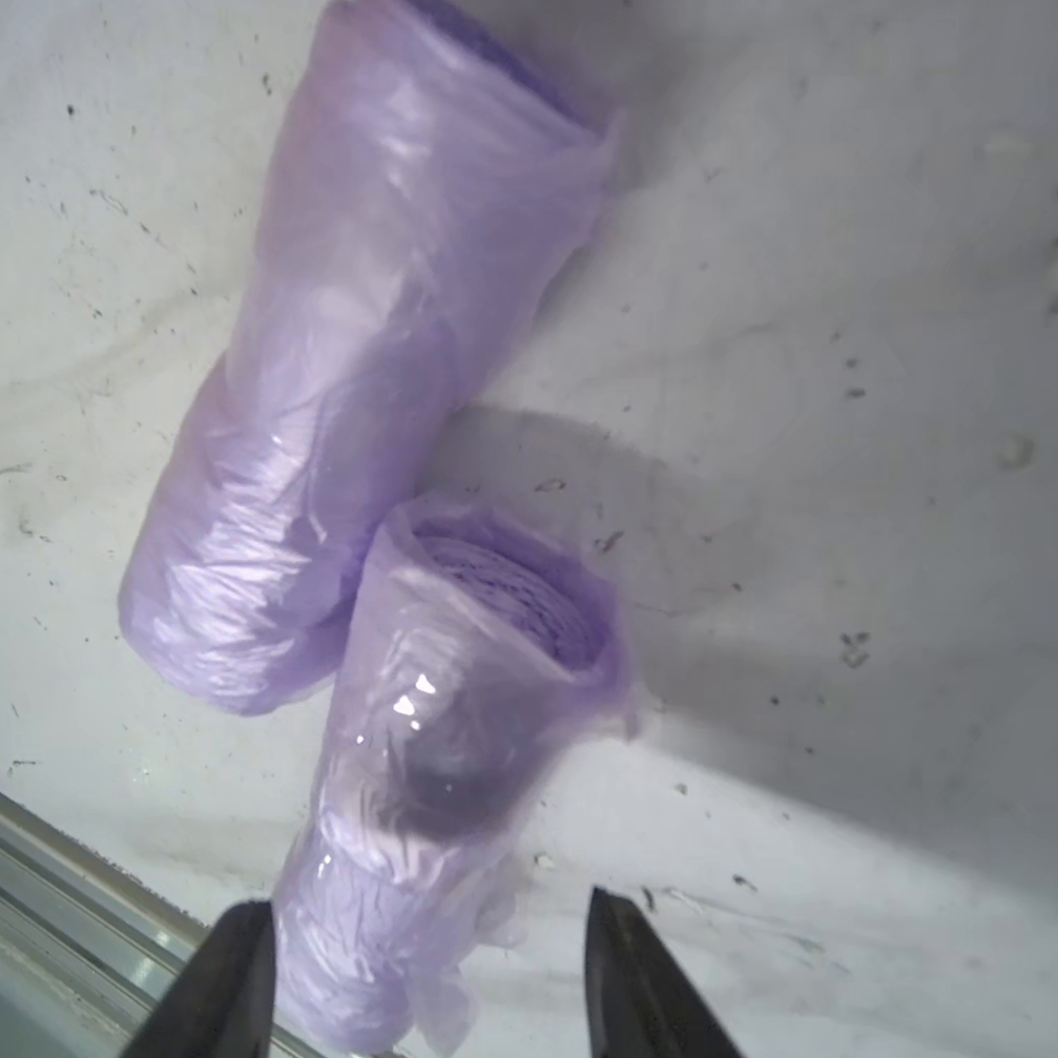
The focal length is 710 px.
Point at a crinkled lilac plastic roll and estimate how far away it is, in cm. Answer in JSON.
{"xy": [483, 671], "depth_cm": 9.1}
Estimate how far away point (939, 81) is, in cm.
7.6
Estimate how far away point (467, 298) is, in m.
0.08
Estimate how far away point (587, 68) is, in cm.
9.0
